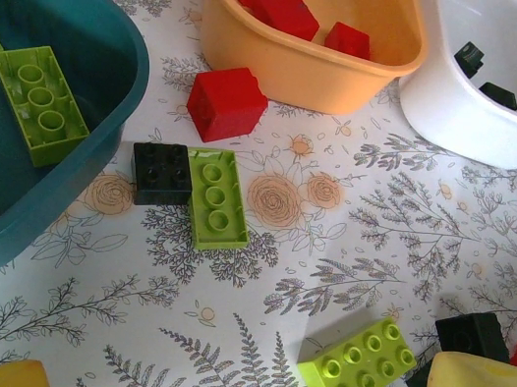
**Which do you think is wider in real life, the black brick at (160,173) or the spare red brick at (225,103)?**
the spare red brick

**The spare red brick at (225,103) stays put; if you carried the white tub at (473,128) there, would you move it right or left across the image?**
left

**Which horizontal direction in the frame leads the spare red brick at (225,103) to the orange tub at (325,79)?**
right

**Horizontally in the photo, is the path from the orange tub at (325,79) to the lime brick at (217,196) to the right or to the left?**
left

**What is the camera-frame offset (left/right, up/down, forward/back) of the white tub at (473,128) relative to the black brick at (160,173)?**
right by 22.9 cm / up by 4.8 cm / forward by 7.7 cm

**To place the lime brick at (217,196) at the orange tub at (325,79), would a person move it down or up in the picture?**
up

**To get to the spare red brick at (225,103), what vertical direction in the photo does the black brick at (160,173) need to move in?**
up

